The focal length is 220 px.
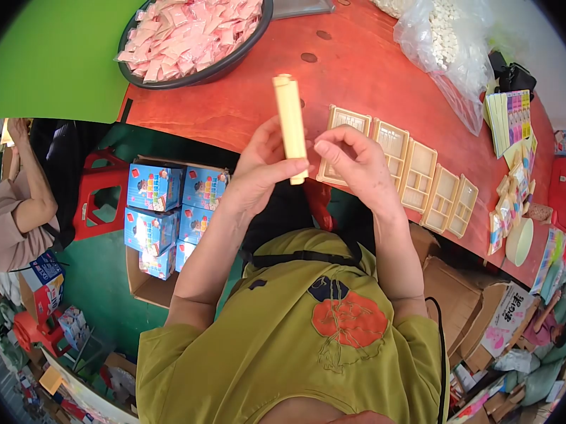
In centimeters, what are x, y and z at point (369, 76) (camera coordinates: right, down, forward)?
(16.4, -25.8, 33.2)

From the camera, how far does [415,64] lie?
1.015ft

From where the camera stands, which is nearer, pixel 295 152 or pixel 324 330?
pixel 324 330

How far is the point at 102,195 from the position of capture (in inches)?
38.91

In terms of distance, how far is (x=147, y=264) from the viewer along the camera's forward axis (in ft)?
2.569

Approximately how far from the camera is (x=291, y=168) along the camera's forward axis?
258 mm

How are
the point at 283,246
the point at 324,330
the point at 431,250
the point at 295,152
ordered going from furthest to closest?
the point at 431,250 → the point at 283,246 → the point at 295,152 → the point at 324,330

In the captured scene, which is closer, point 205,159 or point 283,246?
point 283,246

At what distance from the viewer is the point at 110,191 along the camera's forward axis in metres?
1.018

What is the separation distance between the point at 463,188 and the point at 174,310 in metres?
0.634

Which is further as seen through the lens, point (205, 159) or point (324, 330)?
point (205, 159)

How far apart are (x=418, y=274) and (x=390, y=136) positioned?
0.256m

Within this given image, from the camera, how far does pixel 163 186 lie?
614 millimetres

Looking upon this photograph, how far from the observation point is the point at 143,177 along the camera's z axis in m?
0.592

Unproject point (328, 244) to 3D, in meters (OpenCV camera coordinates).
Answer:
(0.088, 0.063, 0.412)

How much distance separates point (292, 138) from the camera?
24.9 centimetres

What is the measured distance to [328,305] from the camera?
9.91 inches

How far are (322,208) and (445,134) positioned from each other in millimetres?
347

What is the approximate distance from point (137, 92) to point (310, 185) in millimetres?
470

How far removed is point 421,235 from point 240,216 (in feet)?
3.232

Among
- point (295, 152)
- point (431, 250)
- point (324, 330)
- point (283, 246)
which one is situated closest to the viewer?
point (324, 330)

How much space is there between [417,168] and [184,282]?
1.556ft

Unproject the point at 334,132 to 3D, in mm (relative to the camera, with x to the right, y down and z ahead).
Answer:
(64, -100, 255)
